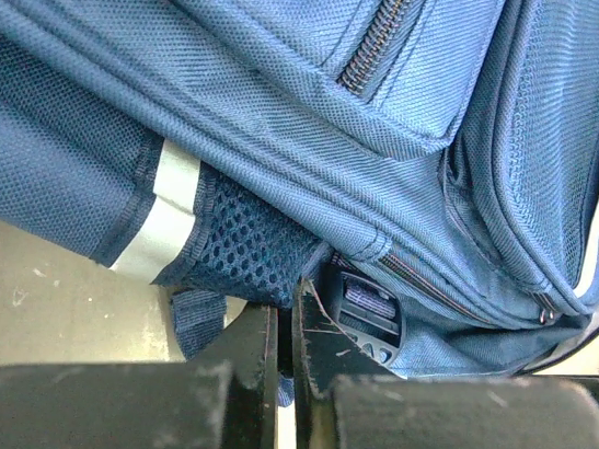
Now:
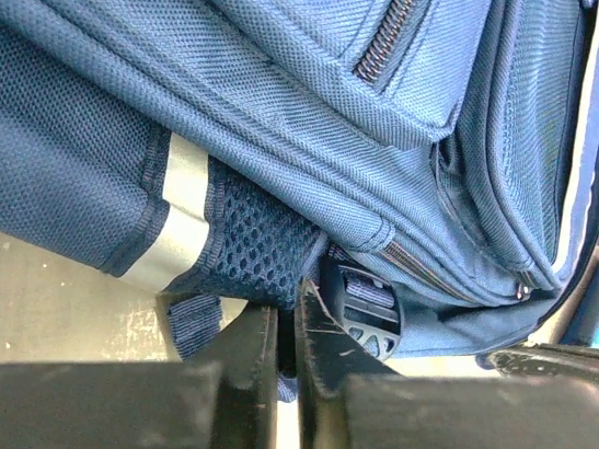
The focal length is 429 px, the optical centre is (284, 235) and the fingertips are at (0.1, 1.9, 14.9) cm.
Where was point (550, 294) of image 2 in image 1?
[576, 320]
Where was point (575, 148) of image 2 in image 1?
out of view
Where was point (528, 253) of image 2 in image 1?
[543, 274]
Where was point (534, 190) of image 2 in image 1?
[550, 207]
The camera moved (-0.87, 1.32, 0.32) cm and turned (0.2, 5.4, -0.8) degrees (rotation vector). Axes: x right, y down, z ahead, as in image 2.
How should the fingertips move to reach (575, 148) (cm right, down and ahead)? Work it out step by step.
Same point in image 1: out of view, so can't triangulate
Depth ≈ 19.9 cm
Right of the camera ≈ 13.7 cm
Down from the camera ≈ -4.1 cm
Offset = (right, down, depth) - fingertips = (13.7, -4.1, 19.9) - (0.1, 1.9, 14.9) = (13.6, -6.0, 5.0) cm
Between the fingers? no
